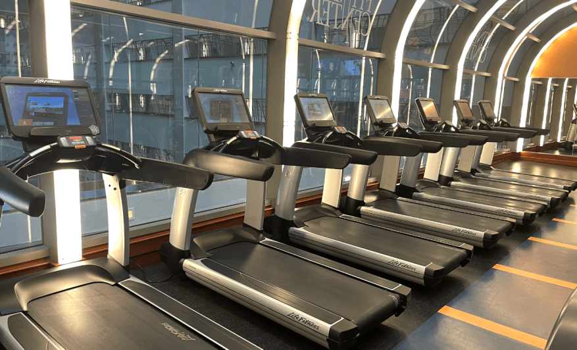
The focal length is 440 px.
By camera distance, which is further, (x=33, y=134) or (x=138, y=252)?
(x=138, y=252)

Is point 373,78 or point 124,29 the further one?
point 373,78

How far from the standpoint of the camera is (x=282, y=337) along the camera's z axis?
8.13ft

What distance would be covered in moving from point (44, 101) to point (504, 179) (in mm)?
6281

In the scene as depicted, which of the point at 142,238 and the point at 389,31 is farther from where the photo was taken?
the point at 389,31

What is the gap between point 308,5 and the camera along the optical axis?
5098mm

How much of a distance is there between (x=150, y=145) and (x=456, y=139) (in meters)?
3.26

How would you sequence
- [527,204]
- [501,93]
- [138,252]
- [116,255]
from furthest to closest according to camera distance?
1. [501,93]
2. [527,204]
3. [138,252]
4. [116,255]

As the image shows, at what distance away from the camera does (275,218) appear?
12.8 feet

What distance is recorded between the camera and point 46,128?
2.23m

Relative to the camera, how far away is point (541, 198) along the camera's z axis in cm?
529

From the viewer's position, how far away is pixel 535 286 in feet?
10.8

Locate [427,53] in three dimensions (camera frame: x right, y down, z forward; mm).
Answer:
(2419, -2106, 7613)

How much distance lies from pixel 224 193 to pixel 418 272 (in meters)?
2.68

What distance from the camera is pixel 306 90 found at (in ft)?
18.3

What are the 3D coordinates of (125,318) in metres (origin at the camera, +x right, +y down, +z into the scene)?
(-0.81, 0.72, 2.20)

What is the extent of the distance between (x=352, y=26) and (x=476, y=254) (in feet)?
10.8

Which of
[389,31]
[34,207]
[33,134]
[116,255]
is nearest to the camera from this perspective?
[34,207]

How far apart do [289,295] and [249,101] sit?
8.88 feet

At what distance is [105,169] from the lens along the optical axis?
255cm

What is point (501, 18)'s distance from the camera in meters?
8.30

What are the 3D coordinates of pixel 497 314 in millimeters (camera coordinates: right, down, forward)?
(1348, 897, 2828)

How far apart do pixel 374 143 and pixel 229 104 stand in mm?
1712
